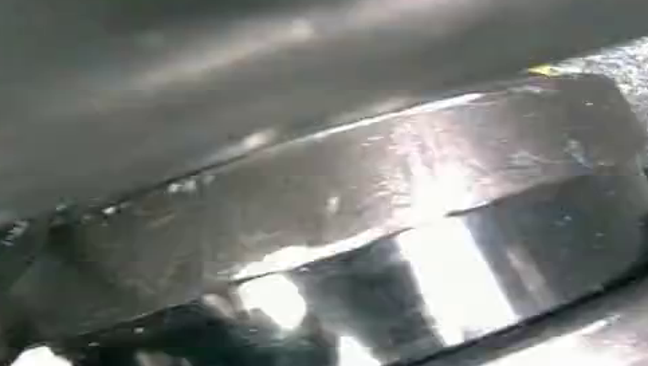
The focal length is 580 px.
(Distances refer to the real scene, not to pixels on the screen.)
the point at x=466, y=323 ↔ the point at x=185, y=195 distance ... 40 millimetres
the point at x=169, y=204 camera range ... 76 millimetres
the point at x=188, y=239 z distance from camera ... 75 millimetres
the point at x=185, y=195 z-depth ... 76 millimetres
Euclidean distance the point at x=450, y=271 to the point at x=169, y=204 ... 37 millimetres
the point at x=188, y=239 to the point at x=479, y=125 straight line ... 41 millimetres
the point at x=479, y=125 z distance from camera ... 76 millimetres
